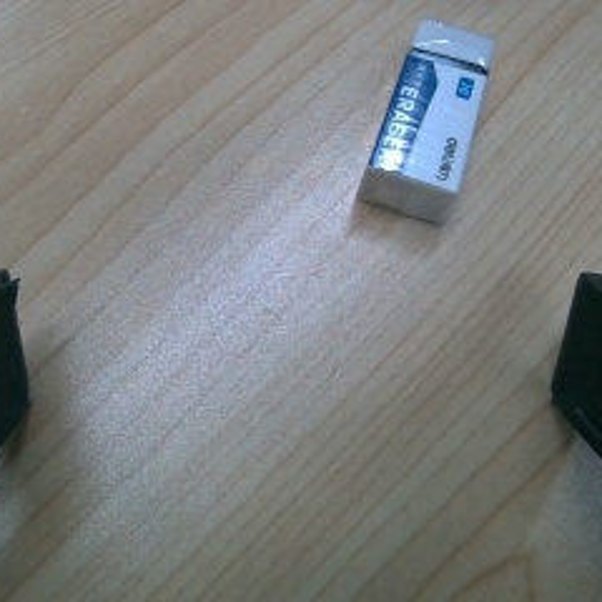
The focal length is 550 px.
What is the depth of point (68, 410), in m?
0.095
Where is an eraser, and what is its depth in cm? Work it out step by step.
Location: (425, 119)
Edge pixels: (389, 107), (472, 134)
Size in pixels = √((472 - 389)² + (134 - 107)²) = 87 px
Actual size ≈ 1.7 cm
Distance from the camera = focal length × actual size / size in pixels = 550 × 1.7 / 87 = 10.7 cm
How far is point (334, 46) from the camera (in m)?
0.128
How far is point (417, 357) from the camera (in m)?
0.099
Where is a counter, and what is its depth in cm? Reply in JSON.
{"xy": [101, 151], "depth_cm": 11.6}
